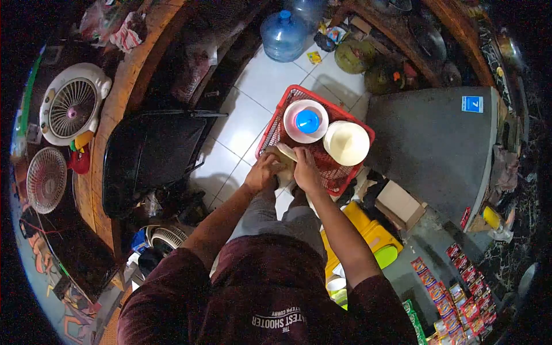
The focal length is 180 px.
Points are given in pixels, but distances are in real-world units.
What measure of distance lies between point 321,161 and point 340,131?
23.7cm

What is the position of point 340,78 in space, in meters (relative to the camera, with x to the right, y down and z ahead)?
(0.440, -0.732, 1.100)

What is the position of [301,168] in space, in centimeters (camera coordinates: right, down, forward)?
(5.9, -2.7, 51.8)

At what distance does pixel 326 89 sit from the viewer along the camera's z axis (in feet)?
3.792

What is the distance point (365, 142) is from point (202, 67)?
0.755 meters

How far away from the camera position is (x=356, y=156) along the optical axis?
0.571 m

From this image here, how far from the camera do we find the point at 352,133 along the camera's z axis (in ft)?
1.828

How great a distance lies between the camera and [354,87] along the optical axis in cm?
110.8

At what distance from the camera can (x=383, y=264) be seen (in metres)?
1.077

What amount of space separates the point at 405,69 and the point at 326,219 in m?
1.171

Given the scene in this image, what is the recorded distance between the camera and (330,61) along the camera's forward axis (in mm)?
1048

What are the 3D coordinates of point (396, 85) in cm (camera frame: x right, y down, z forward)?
(80.0, -63.8, 90.7)

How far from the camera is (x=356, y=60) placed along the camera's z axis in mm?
900

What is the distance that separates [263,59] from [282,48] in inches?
9.55

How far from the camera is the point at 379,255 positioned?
1049mm

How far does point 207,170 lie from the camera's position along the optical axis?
1356 mm
